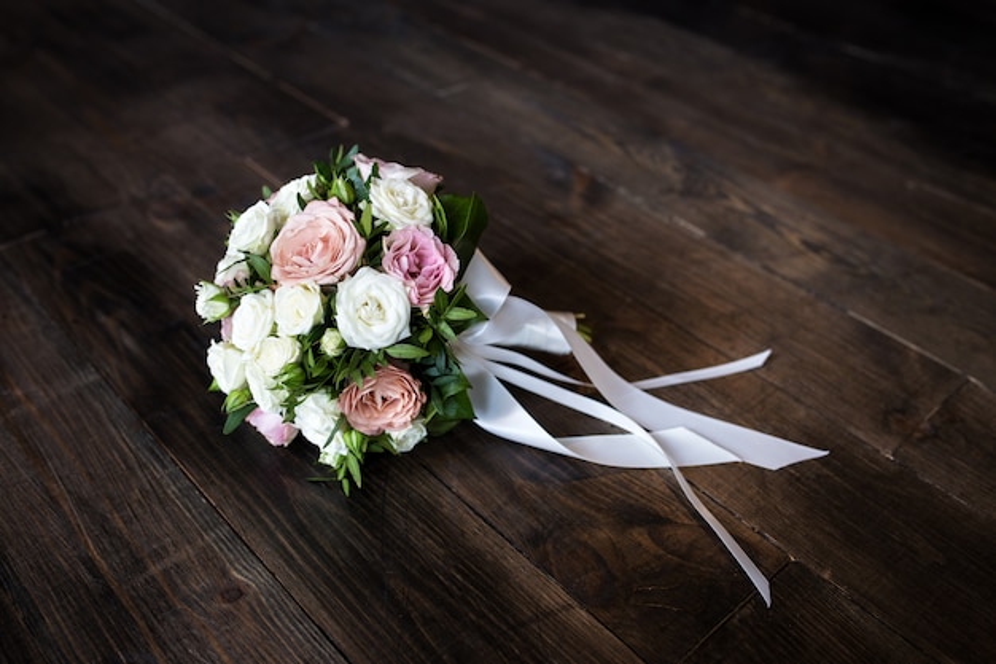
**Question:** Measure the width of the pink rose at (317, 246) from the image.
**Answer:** about 6.1 cm

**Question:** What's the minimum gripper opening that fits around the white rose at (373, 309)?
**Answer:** about 5.1 cm

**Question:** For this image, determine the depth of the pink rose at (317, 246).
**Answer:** about 95.4 cm

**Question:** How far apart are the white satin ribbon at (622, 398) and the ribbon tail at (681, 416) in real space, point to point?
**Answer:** about 4.4 cm

